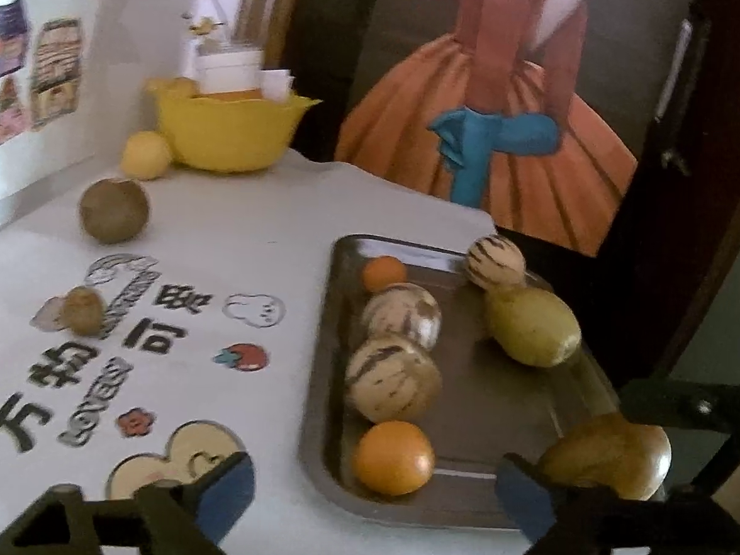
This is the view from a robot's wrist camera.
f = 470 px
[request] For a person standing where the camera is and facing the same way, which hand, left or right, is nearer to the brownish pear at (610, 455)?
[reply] right
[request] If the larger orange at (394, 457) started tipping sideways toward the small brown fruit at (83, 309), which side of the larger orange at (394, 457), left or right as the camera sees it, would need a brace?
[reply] left
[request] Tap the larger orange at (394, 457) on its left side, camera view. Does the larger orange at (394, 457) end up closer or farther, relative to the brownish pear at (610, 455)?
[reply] closer
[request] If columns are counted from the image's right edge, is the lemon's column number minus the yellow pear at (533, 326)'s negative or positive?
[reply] positive
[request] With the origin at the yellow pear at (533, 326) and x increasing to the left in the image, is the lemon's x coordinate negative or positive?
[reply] positive
